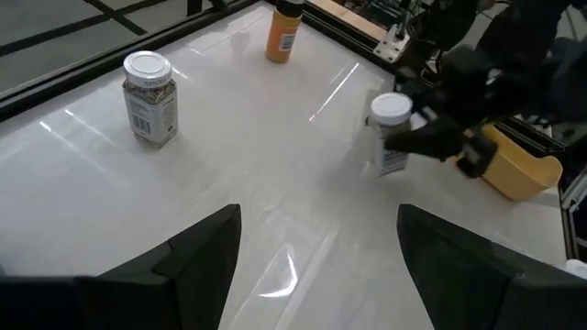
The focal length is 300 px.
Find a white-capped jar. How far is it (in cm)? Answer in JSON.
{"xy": [149, 86], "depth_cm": 30.1}
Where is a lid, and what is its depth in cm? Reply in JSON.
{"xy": [148, 67], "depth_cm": 30.0}
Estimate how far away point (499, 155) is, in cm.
47.0
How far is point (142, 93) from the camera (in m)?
0.309
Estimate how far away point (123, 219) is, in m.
0.312
